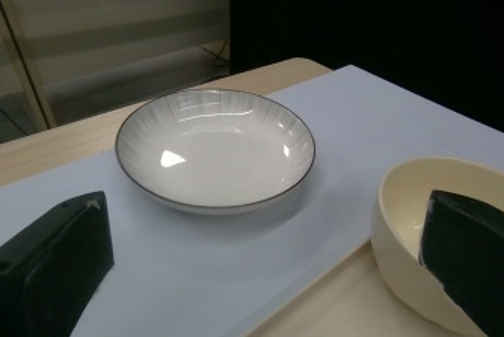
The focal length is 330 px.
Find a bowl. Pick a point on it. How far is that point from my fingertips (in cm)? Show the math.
Where the fingertips would meet: pixel (260, 203), depth: about 11.4 cm
Bowl: pixel (215, 147), depth: about 32.9 cm
Ahead = object depth - fingertip depth = 32.9 - 11.4 = 21.5 cm
Right of the fingertips: about -2.7 cm
Down from the fingertips: about -4.2 cm
Straight-line distance = sqrt(ahead^2 + right^2 + down^2) = sqrt(21.5^2 + (-2.7)^2 + (-4.2)^2) = 22.1 cm
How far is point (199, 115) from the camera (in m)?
0.35
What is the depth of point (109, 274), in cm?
22.7
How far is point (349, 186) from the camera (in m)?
0.30
